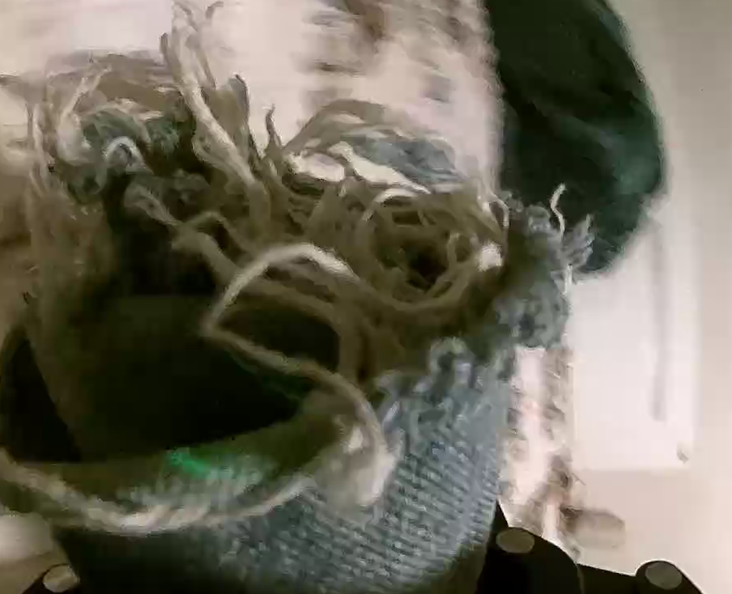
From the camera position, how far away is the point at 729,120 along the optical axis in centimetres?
131.1

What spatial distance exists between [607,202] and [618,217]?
8.1 cm

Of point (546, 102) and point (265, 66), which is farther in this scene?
point (546, 102)

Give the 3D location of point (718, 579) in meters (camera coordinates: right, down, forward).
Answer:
(1.553, 1.209, 1.492)

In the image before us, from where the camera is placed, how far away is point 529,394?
3.897 ft

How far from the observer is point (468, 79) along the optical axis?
2.719 feet

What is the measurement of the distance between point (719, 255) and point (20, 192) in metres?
1.862

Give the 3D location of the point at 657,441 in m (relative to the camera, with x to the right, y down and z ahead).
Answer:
(1.116, 0.541, 1.605)

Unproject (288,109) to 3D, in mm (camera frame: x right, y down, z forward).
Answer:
(-79, -195, 486)

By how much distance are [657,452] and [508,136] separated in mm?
1402

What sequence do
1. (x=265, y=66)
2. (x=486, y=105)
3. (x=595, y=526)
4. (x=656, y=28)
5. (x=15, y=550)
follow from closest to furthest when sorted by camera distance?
(x=15, y=550) < (x=265, y=66) < (x=486, y=105) < (x=656, y=28) < (x=595, y=526)

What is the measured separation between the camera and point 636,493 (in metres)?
1.674

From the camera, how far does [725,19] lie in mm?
1227

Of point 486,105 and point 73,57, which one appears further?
point 486,105

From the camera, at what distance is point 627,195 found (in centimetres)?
104.8

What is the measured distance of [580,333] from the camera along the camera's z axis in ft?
5.503

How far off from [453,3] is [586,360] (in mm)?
1345

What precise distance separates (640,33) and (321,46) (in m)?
1.522

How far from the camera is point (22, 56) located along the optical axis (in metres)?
0.266

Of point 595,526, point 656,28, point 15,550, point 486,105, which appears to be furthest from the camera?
point 595,526

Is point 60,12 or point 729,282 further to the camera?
point 729,282

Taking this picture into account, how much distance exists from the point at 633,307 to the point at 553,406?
0.509 meters

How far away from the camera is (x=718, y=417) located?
1476 millimetres
